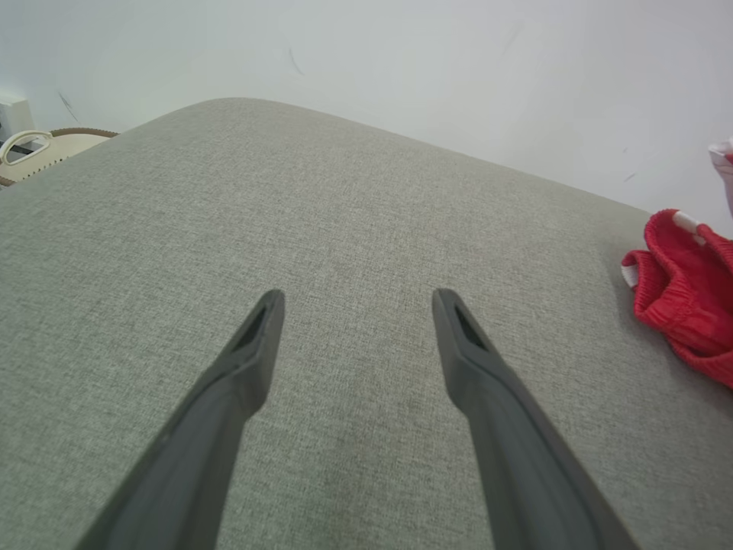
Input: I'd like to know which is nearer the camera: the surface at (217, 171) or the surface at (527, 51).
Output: The surface at (217, 171).
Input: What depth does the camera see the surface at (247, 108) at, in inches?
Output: 15.4 inches.
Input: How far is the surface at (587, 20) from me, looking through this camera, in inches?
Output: 19.6 inches.
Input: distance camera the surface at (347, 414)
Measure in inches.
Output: 6.1 inches.
